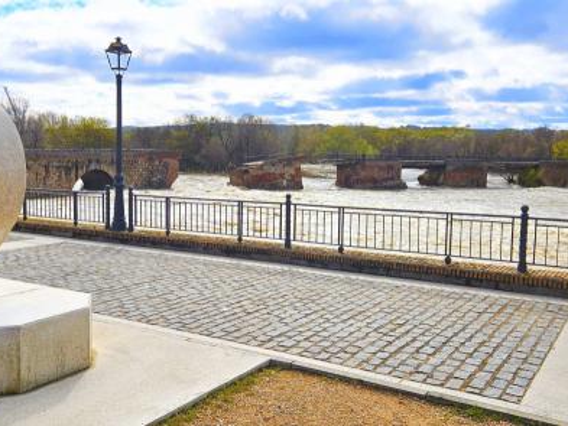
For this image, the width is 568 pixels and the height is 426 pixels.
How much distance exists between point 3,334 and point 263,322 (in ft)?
11.2

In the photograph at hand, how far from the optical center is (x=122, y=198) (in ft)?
50.3

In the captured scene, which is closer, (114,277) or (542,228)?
(114,277)

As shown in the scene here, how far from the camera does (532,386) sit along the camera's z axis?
620 cm

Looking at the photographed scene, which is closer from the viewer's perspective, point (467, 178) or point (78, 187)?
point (78, 187)

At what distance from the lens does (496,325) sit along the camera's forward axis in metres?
8.37

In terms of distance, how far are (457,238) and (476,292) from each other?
13574mm

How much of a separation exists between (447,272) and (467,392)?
516 cm

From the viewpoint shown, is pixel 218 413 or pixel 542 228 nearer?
pixel 218 413

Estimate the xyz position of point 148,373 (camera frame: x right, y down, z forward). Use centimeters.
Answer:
(-122, 144, 603)

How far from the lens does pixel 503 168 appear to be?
74.8 meters

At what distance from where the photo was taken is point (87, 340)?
20.1 ft

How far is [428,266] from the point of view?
11224 mm

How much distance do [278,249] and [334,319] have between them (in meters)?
4.48

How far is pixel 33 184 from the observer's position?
41927 millimetres

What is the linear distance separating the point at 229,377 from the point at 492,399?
224 centimetres

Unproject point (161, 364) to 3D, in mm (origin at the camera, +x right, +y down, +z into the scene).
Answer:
(-1146, 1416, 6296)

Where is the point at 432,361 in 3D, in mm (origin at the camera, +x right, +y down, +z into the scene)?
(1457, 1464, 6832)

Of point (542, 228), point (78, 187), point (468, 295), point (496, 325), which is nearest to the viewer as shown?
point (496, 325)

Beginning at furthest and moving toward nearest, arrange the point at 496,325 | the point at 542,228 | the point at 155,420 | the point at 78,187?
1. the point at 78,187
2. the point at 542,228
3. the point at 496,325
4. the point at 155,420

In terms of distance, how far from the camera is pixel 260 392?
5817 mm

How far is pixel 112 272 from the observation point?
1132 centimetres

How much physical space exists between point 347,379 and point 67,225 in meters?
11.3
